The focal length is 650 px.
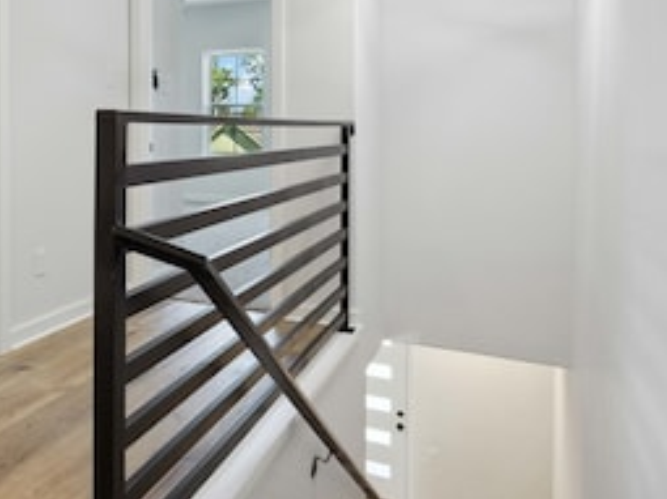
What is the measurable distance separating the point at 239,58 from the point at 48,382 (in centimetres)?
582

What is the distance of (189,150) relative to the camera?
6.33m

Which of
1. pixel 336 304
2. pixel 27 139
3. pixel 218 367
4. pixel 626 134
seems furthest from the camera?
pixel 336 304

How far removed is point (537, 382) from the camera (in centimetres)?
551

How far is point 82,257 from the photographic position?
319 centimetres

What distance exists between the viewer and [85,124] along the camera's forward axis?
315cm

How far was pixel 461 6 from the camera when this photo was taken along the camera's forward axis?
408 centimetres

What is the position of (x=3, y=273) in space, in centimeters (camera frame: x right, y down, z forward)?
(-145, 12, 265)

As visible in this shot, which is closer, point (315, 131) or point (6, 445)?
point (6, 445)

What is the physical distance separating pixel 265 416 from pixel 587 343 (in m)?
1.69

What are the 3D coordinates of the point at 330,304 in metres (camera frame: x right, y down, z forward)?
(-0.06, 0.25, 3.39)

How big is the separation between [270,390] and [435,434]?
3.70m

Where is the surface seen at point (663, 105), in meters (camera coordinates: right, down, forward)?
(0.71, -0.35, 1.71)

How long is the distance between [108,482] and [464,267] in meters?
3.29

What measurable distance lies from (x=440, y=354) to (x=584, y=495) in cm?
251

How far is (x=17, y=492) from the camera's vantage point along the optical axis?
1755mm

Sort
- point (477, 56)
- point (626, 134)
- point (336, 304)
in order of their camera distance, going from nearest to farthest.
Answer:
1. point (626, 134)
2. point (336, 304)
3. point (477, 56)

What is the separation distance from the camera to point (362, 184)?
382 cm

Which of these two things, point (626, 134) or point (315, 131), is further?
point (315, 131)

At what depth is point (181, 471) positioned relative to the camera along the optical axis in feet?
6.71

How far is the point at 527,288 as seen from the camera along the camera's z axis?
170 inches

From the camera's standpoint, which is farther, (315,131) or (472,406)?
(472,406)

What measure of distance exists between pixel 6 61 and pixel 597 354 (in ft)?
8.84
